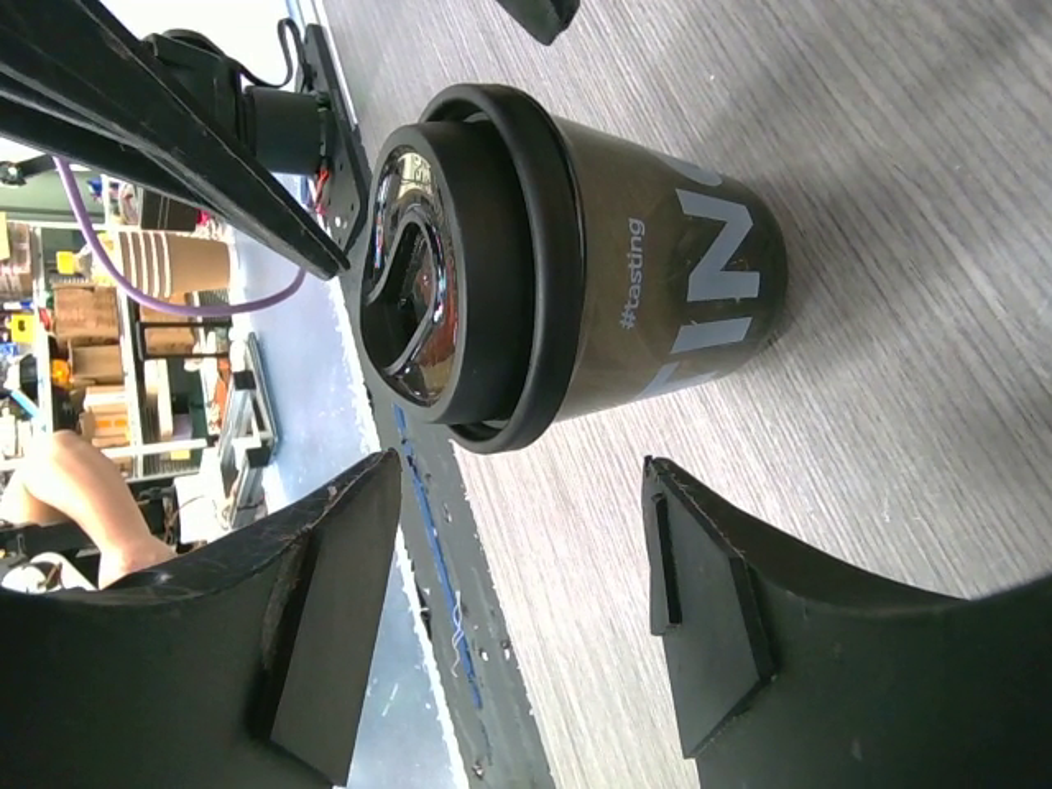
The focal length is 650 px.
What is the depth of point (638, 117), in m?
0.240
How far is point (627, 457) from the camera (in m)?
0.261
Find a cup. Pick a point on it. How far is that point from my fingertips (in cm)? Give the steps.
Where the fingertips would meet: pixel (516, 471), depth ≈ 14.9 cm
Cup: pixel (561, 270), depth ≈ 12.6 cm
Ahead = object depth - fingertip depth = 12.6 - 14.9 = -2.3 cm
Right of the fingertips ≈ 0.9 cm
Down from the fingertips ≈ -4.2 cm
Straight-line distance = √(ahead² + right² + down²) = √((-2.3)² + 0.9² + (-4.2)²) = 4.9 cm
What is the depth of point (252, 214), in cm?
11.3
